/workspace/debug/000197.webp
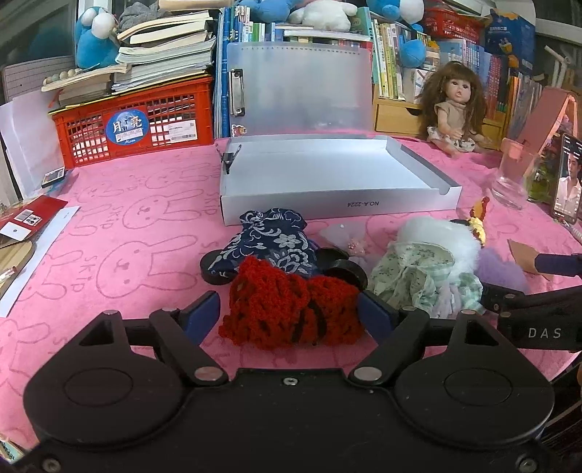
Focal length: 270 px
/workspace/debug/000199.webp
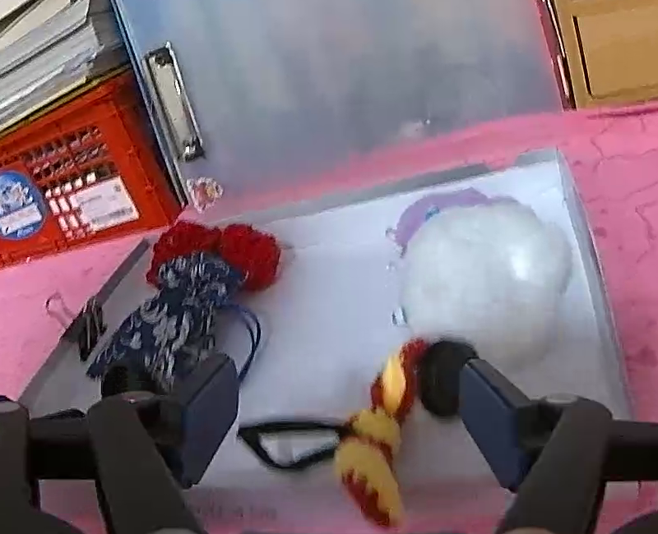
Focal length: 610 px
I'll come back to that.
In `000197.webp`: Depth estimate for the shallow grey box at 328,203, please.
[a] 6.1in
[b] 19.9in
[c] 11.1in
c
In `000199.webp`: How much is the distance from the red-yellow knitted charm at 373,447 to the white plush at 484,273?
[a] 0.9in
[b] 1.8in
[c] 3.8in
c
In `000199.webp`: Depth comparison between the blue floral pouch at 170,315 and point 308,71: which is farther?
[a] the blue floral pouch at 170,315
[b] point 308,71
b
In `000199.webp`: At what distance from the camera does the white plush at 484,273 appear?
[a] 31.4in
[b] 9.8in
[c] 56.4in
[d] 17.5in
b
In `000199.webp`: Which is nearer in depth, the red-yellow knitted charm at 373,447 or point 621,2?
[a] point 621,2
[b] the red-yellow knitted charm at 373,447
b
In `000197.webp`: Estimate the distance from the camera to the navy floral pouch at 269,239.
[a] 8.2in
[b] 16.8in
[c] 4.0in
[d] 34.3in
a
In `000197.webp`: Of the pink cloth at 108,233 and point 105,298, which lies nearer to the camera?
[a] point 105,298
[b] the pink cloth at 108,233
a
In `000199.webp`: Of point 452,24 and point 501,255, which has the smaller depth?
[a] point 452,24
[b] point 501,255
b
